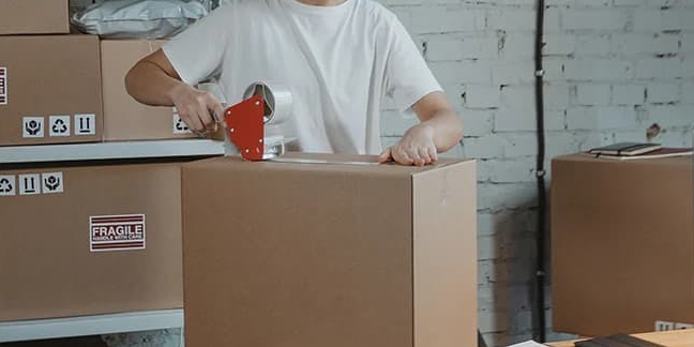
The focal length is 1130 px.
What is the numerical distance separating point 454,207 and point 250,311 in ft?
1.10

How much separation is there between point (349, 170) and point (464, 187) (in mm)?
211

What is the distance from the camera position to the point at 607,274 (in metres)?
3.20

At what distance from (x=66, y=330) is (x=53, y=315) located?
54 millimetres

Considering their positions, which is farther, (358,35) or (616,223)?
(616,223)

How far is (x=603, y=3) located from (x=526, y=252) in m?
0.85

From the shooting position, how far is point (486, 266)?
3623mm

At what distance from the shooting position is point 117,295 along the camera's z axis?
2.85 metres

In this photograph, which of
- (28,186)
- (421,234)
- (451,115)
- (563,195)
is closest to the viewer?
(421,234)

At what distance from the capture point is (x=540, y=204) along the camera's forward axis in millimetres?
3649

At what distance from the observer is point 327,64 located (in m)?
2.29

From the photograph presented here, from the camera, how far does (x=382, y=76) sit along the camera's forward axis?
7.79 ft

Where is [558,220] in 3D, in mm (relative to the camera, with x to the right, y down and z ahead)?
(620, 136, 3314)

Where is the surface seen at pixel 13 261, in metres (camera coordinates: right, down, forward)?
(-0.81, 0.21, 2.78)

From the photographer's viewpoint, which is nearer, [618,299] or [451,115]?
[451,115]

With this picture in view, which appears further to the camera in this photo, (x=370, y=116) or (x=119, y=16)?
(x=119, y=16)

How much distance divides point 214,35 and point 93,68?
0.58 metres

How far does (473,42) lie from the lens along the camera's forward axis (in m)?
3.54

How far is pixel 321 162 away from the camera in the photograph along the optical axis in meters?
1.69

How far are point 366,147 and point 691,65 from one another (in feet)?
6.10

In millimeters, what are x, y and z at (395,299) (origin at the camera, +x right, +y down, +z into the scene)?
(67, 172, 1554)

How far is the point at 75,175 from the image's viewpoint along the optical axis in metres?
2.80

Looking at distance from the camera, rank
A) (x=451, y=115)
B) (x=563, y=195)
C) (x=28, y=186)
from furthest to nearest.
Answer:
(x=563, y=195), (x=28, y=186), (x=451, y=115)
